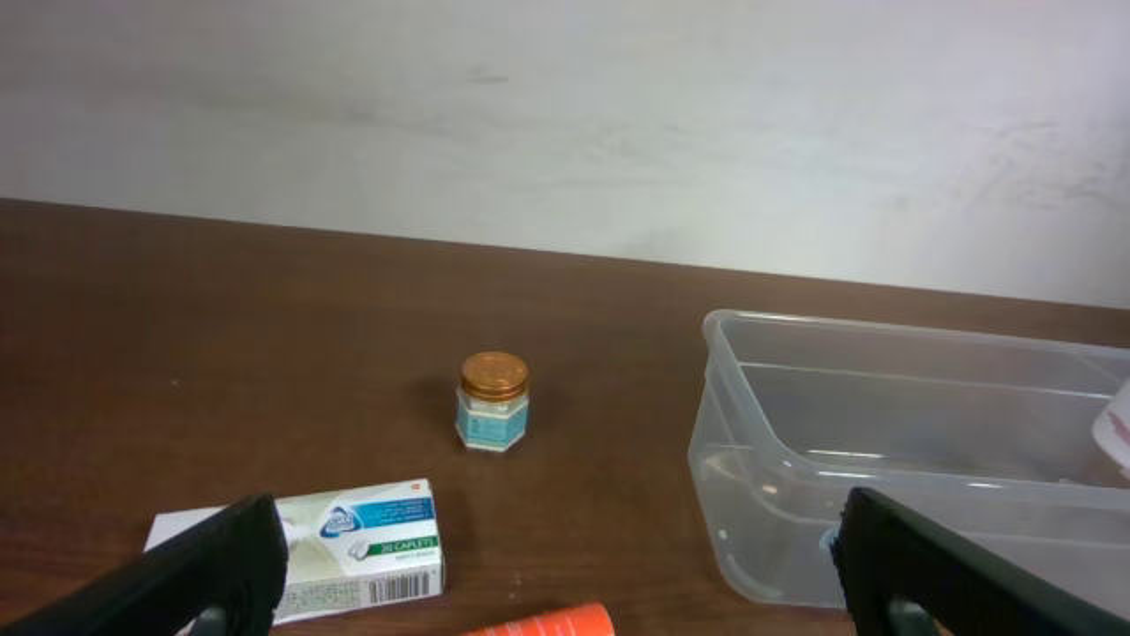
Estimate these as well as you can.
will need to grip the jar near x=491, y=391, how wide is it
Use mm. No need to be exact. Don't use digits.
thirty-nine millimetres
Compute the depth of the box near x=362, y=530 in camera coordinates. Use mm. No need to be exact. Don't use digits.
two hundred sixty-one millimetres
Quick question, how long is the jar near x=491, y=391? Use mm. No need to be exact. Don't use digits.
fifty-nine millimetres
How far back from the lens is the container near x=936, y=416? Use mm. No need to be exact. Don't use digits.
three hundred sixty-nine millimetres
